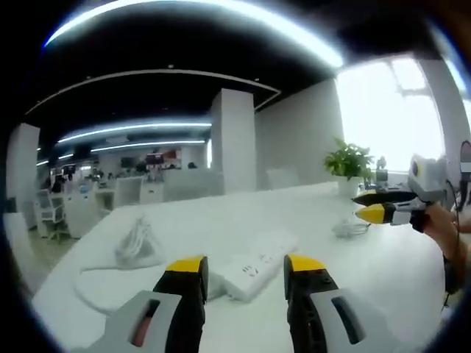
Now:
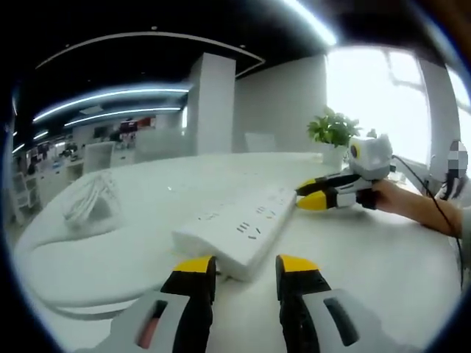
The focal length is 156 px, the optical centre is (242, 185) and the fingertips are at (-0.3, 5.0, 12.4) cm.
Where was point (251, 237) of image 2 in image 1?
[251, 275]
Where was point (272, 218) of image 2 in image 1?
[269, 263]
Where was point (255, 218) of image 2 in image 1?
[257, 261]
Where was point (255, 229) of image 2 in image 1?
[254, 270]
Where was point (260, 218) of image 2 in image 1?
[260, 262]
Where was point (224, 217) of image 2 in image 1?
[236, 259]
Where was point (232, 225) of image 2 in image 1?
[240, 266]
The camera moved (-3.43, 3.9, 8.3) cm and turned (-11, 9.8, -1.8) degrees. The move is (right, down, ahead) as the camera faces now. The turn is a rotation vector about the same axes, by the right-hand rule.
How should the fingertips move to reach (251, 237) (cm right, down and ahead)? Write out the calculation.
Match in image 1: (251, 275)
Lens distortion: noticeable, but triangulation still works here
With the camera's turn undone = (251, 275) rotated by (11, -9.8, 1.8) degrees = (222, 239)
Shift in x = 222 - 251 = -29 px
Pixels from centre = 222 - 242 = -20 px
Depth = (focal length · move right - pixels from centre · move ahead) / shift = (156 · (-3.43) - (-20) · 8.3) / (-29) = (-535.08 - (-166)) / (-29) = -369.08 / (-29) = 12.7 cm
Right of the camera ≈ 0.8 cm
Down from the camera ≈ 4.4 cm
From the fingertips = (right, down, depth) - fingertips = (0.8, 4.4, 12.7) - (-0.3, 5.0, 12.4) = (1.1, -0.6, 0.3) cm
Between the fingers? yes
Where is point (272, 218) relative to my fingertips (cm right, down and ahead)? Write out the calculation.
Match in image 1: (269, 263)
Lens distortion: too large to triangulate
Depth ≈ 16.5 cm
Right of the camera ≈ 3.3 cm
Down from the camera ≈ 3.6 cm
From the fingertips = (right, down, depth) - fingertips = (3.3, 3.6, 16.5) - (-0.3, 5.0, 12.4) = (3.6, -1.4, 4.1) cm
Between the fingers? no
